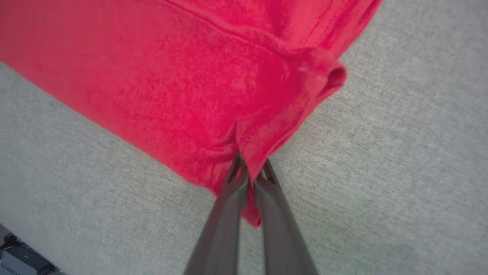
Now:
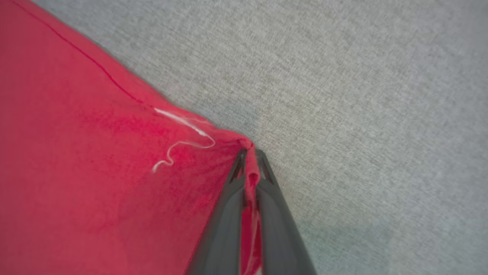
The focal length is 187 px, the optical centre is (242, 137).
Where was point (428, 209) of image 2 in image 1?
out of view
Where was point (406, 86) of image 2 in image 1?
out of view
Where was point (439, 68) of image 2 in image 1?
out of view
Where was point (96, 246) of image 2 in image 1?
[201, 71]
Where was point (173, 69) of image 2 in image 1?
out of view
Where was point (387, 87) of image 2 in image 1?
out of view
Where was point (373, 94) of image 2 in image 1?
out of view
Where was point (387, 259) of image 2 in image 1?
out of view
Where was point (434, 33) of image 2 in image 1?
out of view
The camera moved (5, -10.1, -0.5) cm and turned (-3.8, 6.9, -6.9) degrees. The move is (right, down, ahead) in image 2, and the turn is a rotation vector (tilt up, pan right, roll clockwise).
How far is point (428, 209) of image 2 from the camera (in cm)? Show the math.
In image 1: out of view, so can't triangulate
Depth ≈ 10.2 cm
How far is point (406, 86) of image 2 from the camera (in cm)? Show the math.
In image 1: out of view, so can't triangulate
Depth ≈ 9.9 cm
